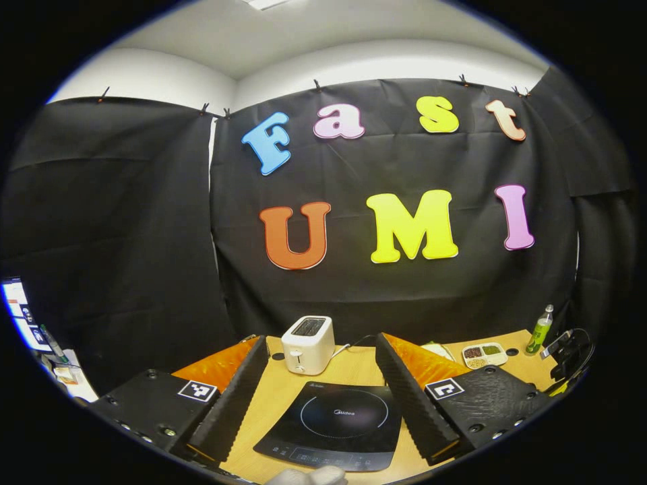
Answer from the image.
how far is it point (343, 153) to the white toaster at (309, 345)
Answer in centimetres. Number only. 75.7
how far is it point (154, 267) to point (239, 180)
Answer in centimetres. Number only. 55.8
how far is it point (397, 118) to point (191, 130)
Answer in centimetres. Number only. 95.2
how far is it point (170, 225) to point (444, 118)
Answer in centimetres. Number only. 122.3
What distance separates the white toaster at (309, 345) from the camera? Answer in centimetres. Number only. 51.1
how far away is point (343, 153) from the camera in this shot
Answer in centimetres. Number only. 76.9
